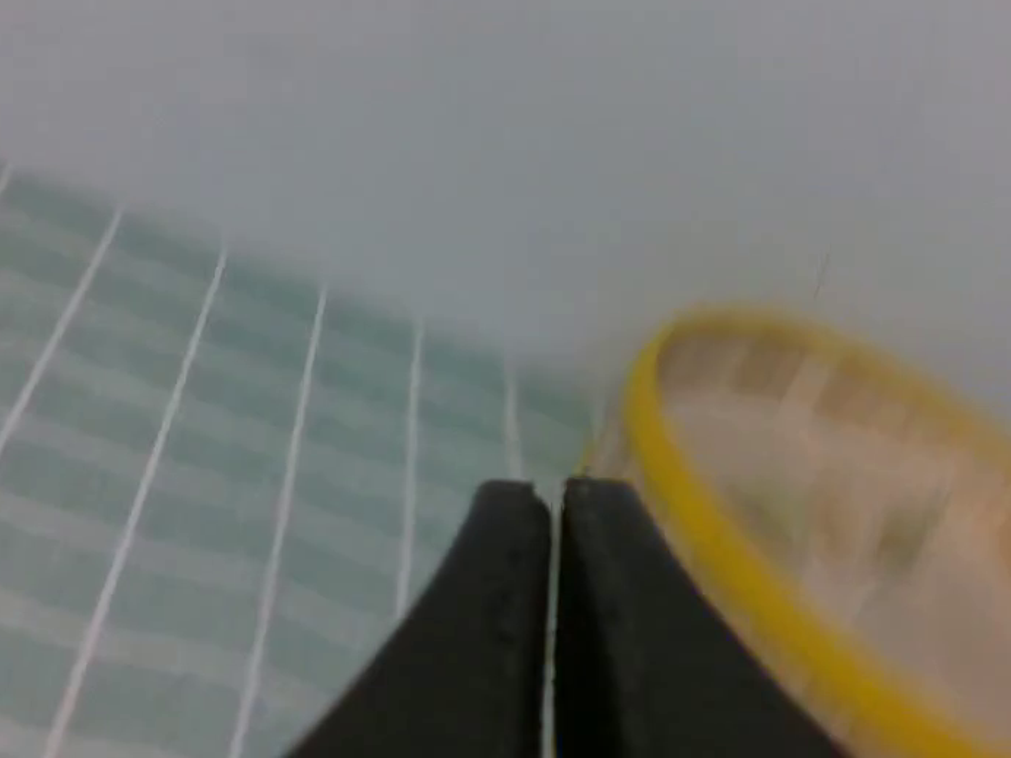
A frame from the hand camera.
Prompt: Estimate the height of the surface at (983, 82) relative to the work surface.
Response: 19.9 centimetres

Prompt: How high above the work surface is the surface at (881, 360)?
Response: 5.8 centimetres

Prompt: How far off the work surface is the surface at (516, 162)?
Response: 7.8 centimetres

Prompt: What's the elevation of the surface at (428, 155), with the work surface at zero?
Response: 6.6 centimetres

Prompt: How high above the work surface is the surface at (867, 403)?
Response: 3.9 centimetres

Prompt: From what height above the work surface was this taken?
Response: 28.6 centimetres

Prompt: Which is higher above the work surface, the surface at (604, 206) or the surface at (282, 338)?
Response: The surface at (604, 206)

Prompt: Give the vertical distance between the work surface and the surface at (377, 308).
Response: 0.0 centimetres

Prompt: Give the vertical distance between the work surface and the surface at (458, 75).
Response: 10.6 centimetres

